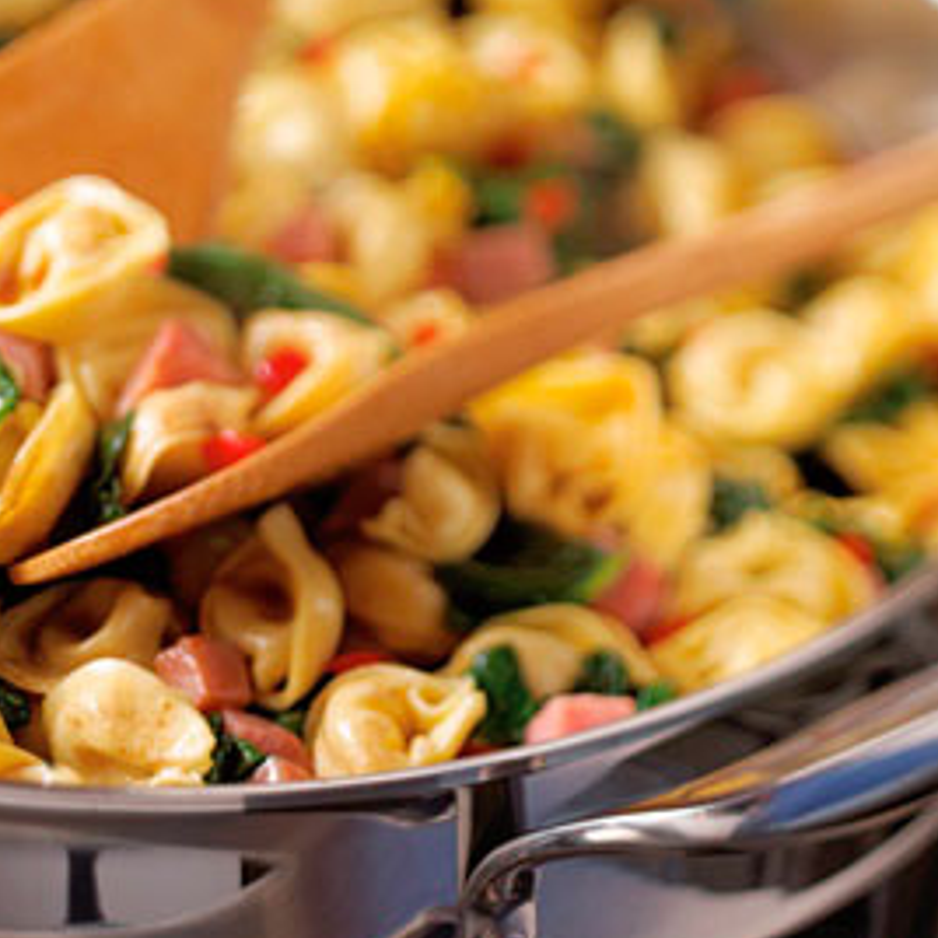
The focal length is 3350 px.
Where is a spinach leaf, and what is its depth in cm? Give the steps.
Position in the image: (253, 281)
Endpoints: (169, 257), (372, 320)
Size in pixels = √((372 - 169)² + (320 - 257)²) = 213 px
Real size ≈ 3.2 cm
Depth = focal length × real size / size in pixels = 3350 × 3.2 / 213 = 50.3 cm
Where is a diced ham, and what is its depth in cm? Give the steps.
Position in the image: (176, 362)
Endpoints: (124, 383), (225, 351)
Size in pixels = √((225 - 124)² + (383 - 351)²) = 106 px
Real size ≈ 1.5 cm
Depth = focal length × real size / size in pixels = 3350 × 1.5 / 106 = 47.4 cm
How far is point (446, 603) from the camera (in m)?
0.49
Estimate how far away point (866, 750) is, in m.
0.42
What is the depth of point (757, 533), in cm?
55.2
